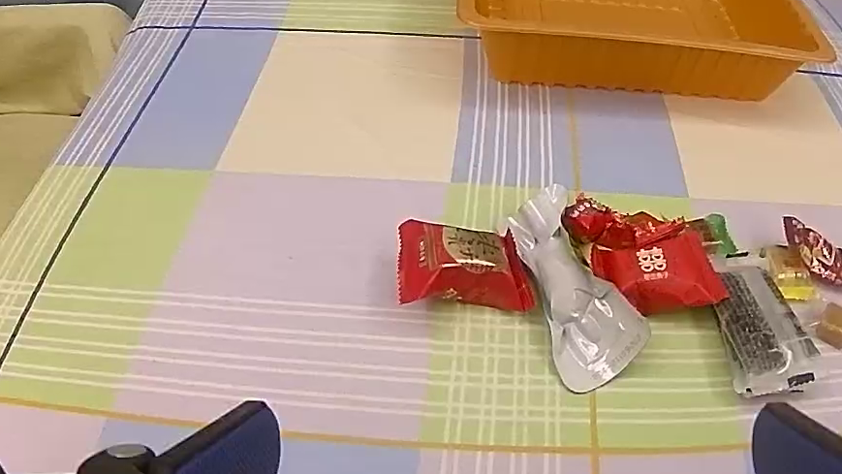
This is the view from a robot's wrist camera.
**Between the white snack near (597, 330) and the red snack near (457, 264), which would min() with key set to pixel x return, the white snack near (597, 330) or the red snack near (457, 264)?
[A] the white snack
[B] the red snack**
B

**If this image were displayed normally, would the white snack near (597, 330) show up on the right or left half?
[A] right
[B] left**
A

